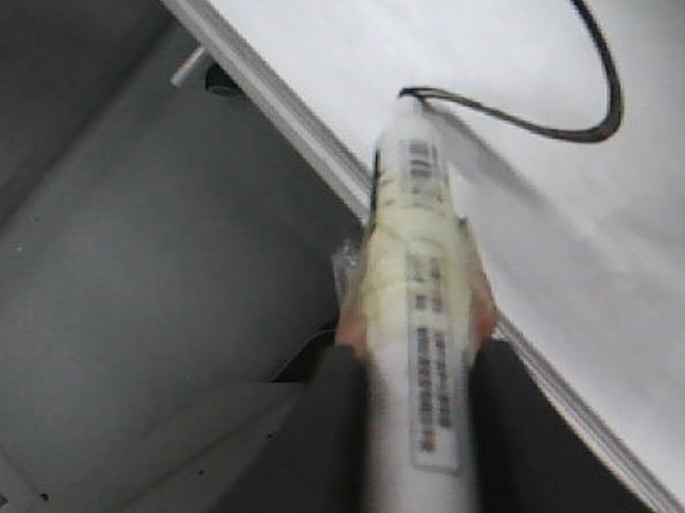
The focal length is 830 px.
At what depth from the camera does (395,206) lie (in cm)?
13.9

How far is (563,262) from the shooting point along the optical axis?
0.174 metres

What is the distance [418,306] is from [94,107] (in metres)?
1.314

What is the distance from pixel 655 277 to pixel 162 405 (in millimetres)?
1200

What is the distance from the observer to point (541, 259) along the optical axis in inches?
7.15

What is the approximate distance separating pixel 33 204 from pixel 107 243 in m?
0.163

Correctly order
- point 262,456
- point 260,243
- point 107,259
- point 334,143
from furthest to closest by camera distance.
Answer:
point 107,259, point 260,243, point 334,143, point 262,456

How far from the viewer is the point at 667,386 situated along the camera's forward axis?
0.559 feet

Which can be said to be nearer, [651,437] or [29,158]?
[651,437]

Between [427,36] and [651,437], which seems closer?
[427,36]

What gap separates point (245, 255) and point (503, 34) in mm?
1113

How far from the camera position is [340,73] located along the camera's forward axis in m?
0.209

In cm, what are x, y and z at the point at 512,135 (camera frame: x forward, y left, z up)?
(15.9, -3.3, 2.4)

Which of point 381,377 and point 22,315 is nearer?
point 381,377

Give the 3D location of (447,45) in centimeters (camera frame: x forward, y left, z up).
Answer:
(15.9, -2.0, 4.1)

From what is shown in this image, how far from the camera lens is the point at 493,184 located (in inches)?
7.02

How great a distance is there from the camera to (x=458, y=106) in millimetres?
170

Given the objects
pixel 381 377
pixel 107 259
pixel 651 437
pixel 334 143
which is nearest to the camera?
pixel 381 377

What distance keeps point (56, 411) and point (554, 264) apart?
1.304 meters

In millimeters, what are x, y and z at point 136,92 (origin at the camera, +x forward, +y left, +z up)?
(1340, 324, 260)

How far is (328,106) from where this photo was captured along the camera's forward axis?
0.229 metres

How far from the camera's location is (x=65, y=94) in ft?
4.225

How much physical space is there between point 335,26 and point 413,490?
0.128 metres
